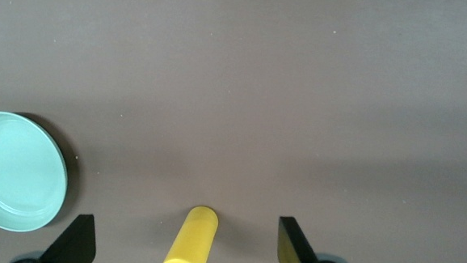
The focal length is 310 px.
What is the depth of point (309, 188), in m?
0.436
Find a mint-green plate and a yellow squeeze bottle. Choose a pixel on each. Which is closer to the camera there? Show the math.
Mint-green plate: at (6, 169), depth ≈ 51.7 cm
Yellow squeeze bottle: at (191, 250), depth ≈ 36.1 cm
Compare the depths: 36.1 < 51.7
Answer: yellow squeeze bottle
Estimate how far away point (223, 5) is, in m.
0.417
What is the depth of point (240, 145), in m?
0.444
